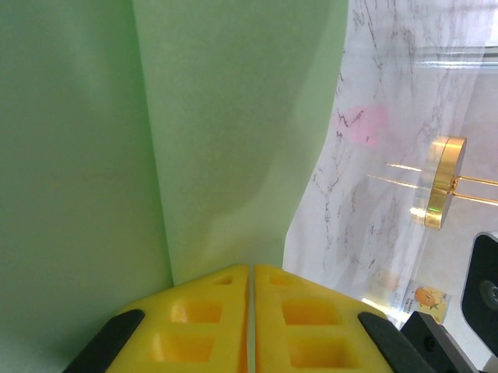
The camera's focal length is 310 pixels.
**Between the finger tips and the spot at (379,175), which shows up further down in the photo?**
the finger tips

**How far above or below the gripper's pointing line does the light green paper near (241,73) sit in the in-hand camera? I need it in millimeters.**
59 millimetres up

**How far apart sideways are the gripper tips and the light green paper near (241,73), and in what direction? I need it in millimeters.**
3 millimetres left

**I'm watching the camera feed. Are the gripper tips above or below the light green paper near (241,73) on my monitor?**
below

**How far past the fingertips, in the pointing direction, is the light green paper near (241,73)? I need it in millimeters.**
14 millimetres

